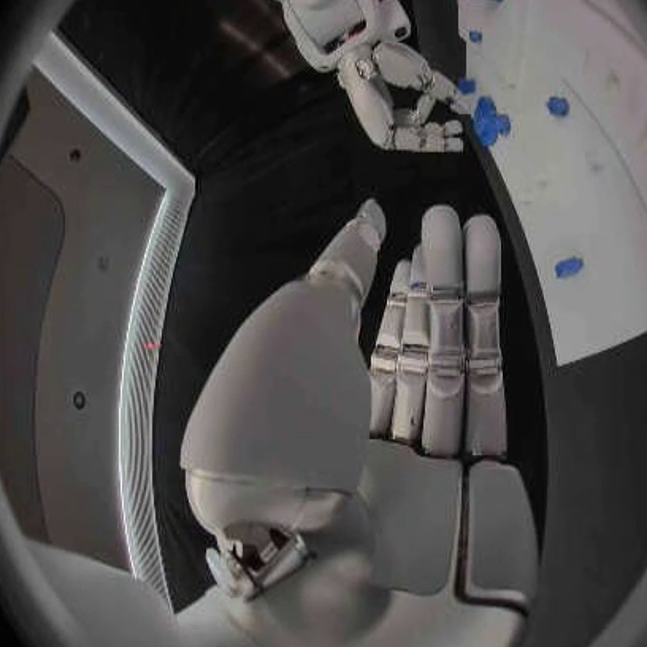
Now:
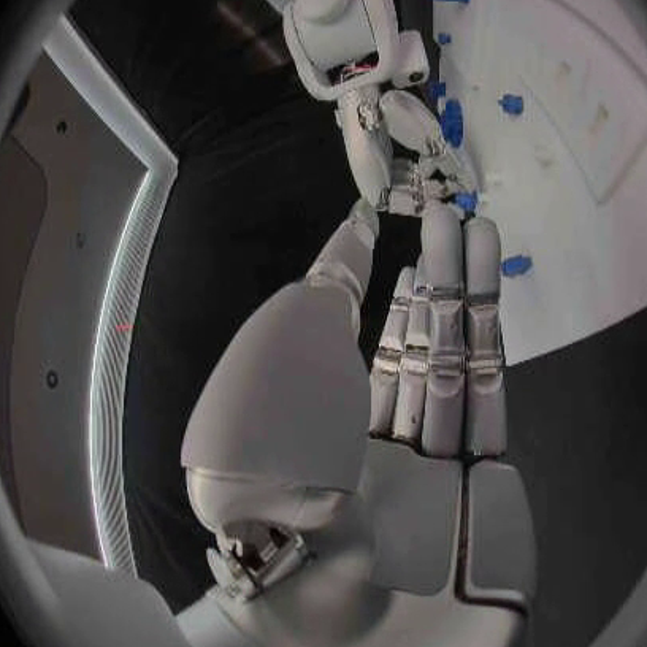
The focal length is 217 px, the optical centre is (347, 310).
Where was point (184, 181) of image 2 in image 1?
[203, 199]
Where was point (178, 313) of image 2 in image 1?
[204, 330]
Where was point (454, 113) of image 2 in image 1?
[488, 111]
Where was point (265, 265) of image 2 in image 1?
[291, 277]
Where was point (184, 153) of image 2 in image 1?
[201, 171]
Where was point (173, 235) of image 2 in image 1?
[195, 253]
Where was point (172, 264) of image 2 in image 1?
[195, 281]
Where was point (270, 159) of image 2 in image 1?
[288, 170]
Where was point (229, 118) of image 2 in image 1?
[243, 133]
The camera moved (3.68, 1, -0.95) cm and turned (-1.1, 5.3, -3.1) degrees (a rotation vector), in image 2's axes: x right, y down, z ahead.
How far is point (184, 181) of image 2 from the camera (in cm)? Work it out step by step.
Match in image 1: (203, 199)
Lens distortion: too large to triangulate
Depth ≈ 115.6 cm
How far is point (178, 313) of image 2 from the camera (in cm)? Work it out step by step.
Match in image 1: (204, 330)
Lens distortion: too large to triangulate
Depth ≈ 85.6 cm
